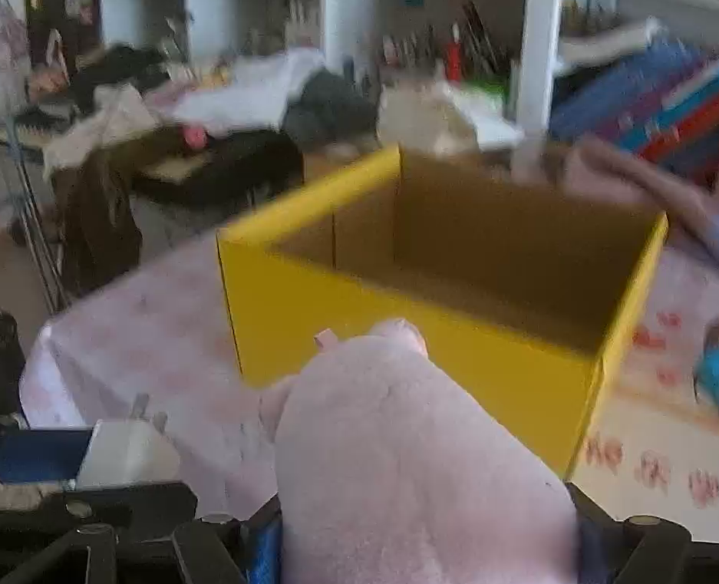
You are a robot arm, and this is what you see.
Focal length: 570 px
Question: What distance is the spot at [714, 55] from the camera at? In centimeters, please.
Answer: About 60.4 cm

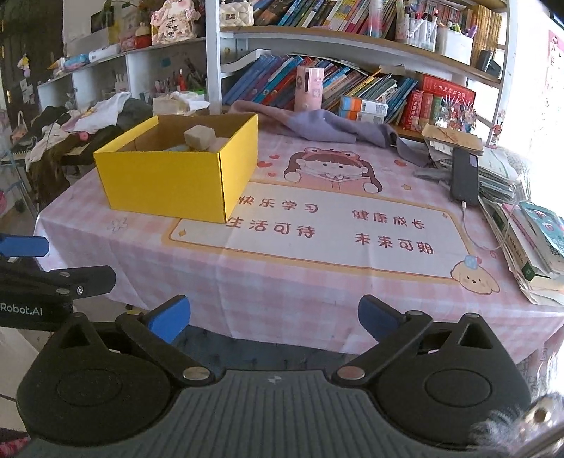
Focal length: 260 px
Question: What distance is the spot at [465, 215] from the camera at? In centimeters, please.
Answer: About 44.9 cm

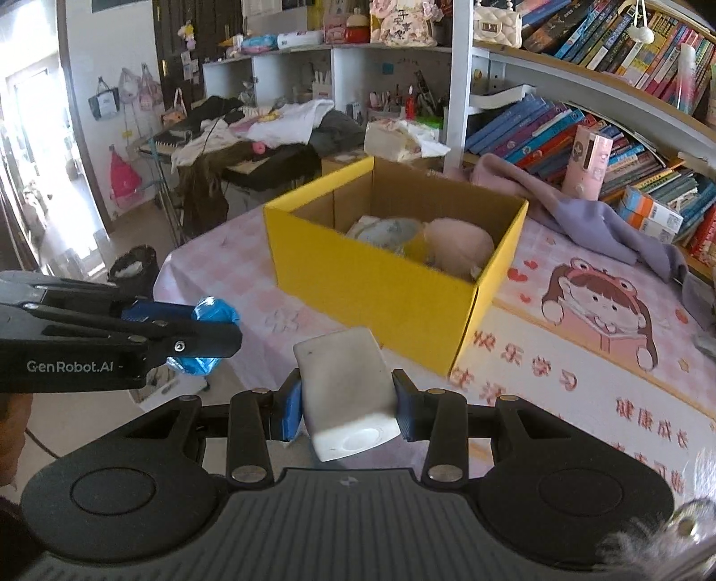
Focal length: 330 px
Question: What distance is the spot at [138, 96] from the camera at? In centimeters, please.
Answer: About 177.6 cm

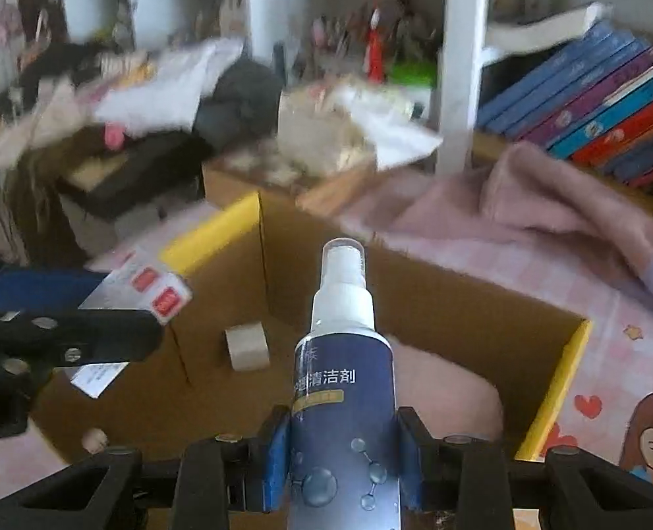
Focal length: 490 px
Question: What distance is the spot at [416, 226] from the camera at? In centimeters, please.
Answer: About 49.0 cm

